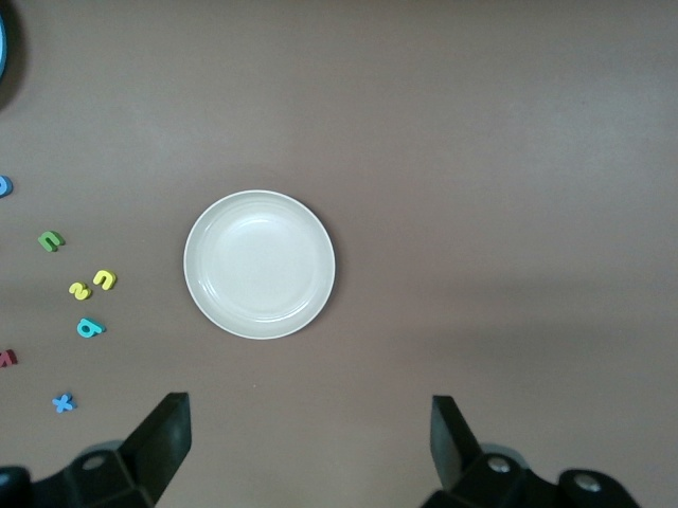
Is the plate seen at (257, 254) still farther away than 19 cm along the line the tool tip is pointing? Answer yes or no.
Yes

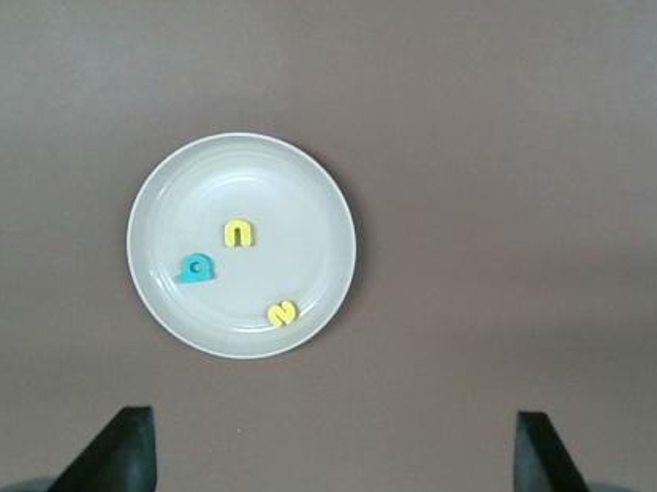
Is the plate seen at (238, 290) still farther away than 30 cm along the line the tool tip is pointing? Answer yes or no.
Yes

